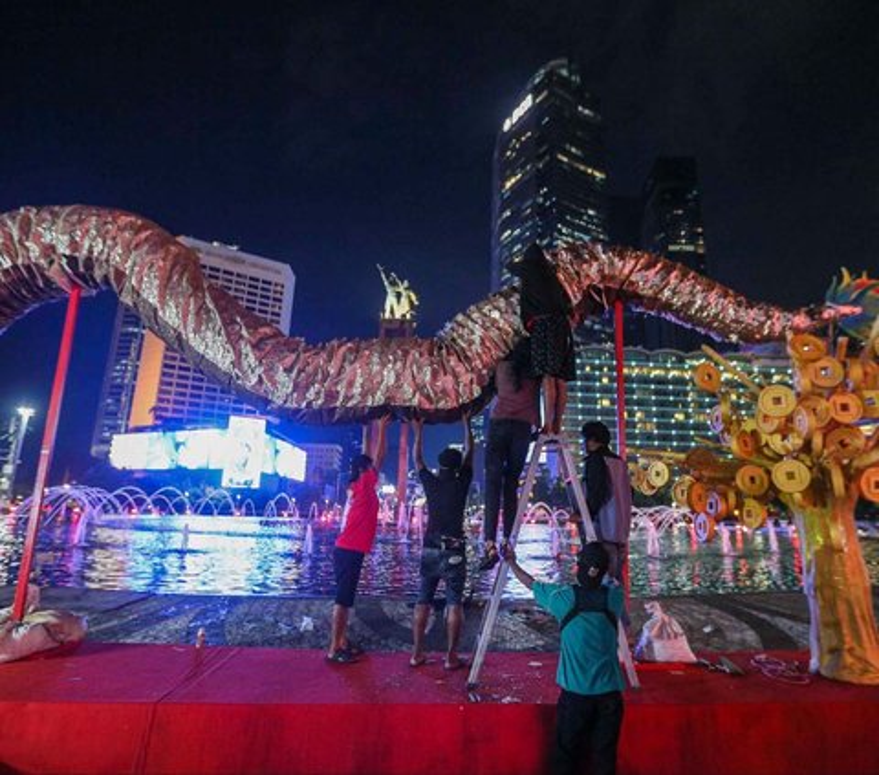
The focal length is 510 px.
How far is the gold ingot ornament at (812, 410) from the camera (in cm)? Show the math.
Edge pixels: (812, 395), (812, 430)
True span ≈ 26.4 cm
Span in pixels = 430 - 395 = 35 px
Distance = focal length * true span / span in pixels = 510 * 26.4 / 35 = 384.7 cm
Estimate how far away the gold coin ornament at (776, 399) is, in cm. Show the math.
Edge pixels: (757, 401), (796, 401)
True span ≈ 29.6 cm
Span in pixels = 796 - 757 = 39 px
Distance = focal length * true span / span in pixels = 510 * 29.6 / 39 = 387.1 cm
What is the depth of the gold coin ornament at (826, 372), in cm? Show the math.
Edge pixels: (807, 372), (845, 372)
True span ≈ 28.5 cm
Span in pixels = 845 - 807 = 38 px
Distance = focal length * true span / span in pixels = 510 * 28.5 / 38 = 382.5 cm
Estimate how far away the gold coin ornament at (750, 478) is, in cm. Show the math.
Edge pixels: (735, 480), (769, 480)
True span ≈ 27.5 cm
Span in pixels = 769 - 735 = 34 px
Distance = focal length * true span / span in pixels = 510 * 27.5 / 34 = 412.5 cm
